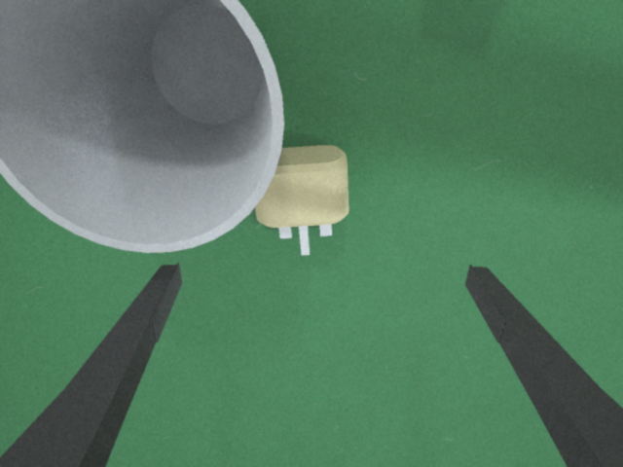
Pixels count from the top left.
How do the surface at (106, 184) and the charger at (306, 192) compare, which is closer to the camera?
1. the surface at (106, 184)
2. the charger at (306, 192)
1.

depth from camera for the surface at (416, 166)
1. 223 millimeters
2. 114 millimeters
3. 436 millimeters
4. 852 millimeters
1.

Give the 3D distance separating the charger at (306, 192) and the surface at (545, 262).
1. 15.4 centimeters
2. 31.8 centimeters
1.

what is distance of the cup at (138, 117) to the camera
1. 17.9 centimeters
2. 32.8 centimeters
1.

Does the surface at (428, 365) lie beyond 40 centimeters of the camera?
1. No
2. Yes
1.

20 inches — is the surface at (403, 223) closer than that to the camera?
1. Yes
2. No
1.

